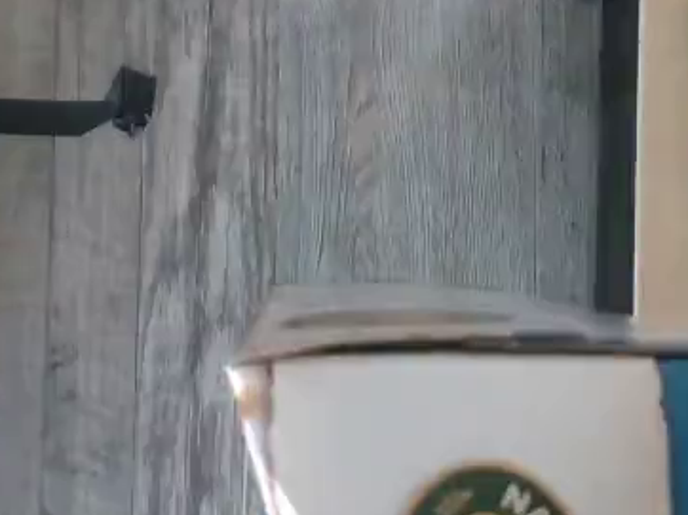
lens-to-spot at pixel 451,166 distance (millimetres):
589
camera range to the spot at pixel 443,263 (millimetres):
587
the spot at pixel 160,175 camera depth (millimetres):
585
the spot at pixel 384,173 distance from lens (millimetres):
588
estimated 3D distance, the spot at pixel 504,158 to the spot at pixel 21,48 (millimetres):
257
